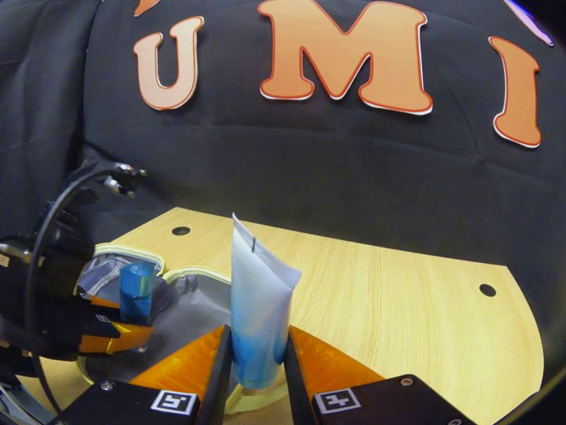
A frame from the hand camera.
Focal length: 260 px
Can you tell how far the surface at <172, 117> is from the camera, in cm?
61.6 centimetres
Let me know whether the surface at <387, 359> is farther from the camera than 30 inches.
nope
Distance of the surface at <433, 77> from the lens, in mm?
377 millimetres
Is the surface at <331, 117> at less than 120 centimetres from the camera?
yep
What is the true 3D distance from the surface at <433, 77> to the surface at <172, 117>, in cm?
66.8 centimetres
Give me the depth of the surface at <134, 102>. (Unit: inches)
24.7 inches
